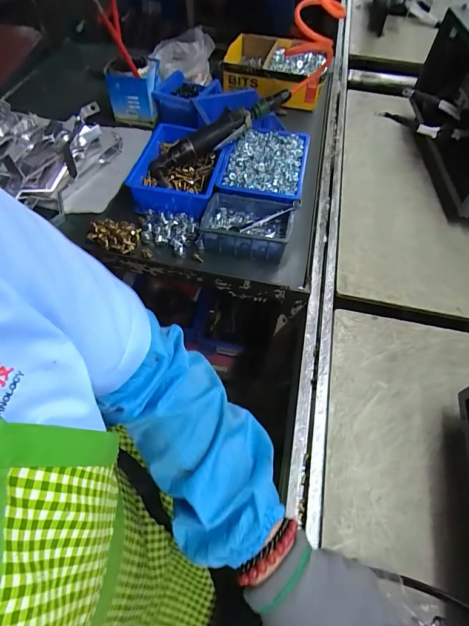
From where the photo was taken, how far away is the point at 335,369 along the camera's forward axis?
493mm

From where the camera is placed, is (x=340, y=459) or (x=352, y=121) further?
(x=352, y=121)

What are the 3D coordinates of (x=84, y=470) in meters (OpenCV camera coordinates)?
(-0.098, 0.103, 0.226)

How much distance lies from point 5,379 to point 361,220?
2.075 feet

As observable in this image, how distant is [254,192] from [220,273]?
0.521 ft

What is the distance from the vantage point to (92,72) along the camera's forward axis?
0.916 metres

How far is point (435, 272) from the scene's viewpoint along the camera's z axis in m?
0.593

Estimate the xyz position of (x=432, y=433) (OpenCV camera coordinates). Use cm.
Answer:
(25.7, 15.6, 44.8)

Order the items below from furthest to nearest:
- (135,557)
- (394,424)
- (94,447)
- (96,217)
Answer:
1. (96,217)
2. (394,424)
3. (135,557)
4. (94,447)

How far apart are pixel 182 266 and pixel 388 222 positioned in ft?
1.323

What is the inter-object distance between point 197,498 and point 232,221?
0.454 meters

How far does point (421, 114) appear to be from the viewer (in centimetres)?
74.9

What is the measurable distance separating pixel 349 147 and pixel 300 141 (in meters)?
0.192

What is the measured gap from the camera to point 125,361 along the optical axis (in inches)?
10.77

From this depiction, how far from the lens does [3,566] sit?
159 mm

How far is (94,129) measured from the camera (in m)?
0.717

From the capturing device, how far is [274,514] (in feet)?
0.978

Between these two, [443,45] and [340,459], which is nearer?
[340,459]

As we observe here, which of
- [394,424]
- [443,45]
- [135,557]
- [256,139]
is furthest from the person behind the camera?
[443,45]

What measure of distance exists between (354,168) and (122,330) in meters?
0.699

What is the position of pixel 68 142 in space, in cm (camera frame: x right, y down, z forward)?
(-32.8, -33.6, 68.5)

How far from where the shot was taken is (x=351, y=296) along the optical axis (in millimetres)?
564

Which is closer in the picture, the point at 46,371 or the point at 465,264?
the point at 46,371
